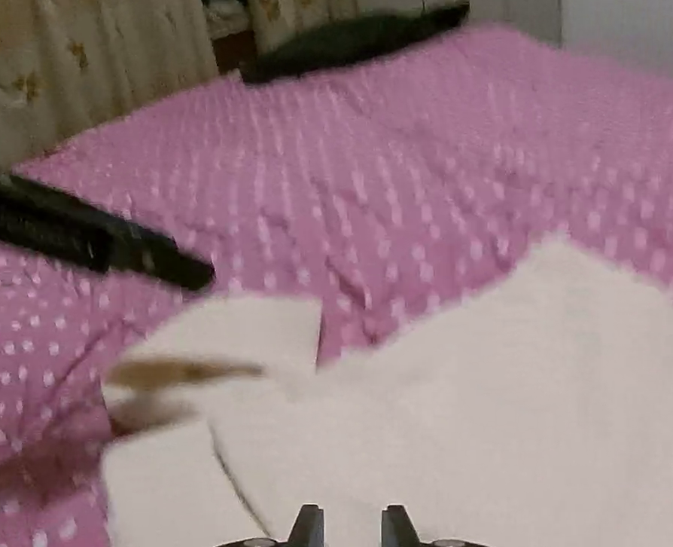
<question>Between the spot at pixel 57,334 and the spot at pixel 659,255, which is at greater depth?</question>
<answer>spot at pixel 57,334</answer>
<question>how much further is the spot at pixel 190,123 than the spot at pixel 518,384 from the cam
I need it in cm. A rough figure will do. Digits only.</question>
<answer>80</answer>
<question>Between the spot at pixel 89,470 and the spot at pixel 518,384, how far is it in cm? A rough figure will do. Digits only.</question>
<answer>22</answer>
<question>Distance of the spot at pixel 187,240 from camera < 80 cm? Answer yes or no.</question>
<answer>Yes</answer>
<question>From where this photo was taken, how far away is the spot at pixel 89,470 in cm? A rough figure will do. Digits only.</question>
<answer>24</answer>
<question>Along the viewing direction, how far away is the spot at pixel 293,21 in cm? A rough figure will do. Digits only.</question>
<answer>215</answer>
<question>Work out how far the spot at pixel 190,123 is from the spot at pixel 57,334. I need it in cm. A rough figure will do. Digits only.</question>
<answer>75</answer>
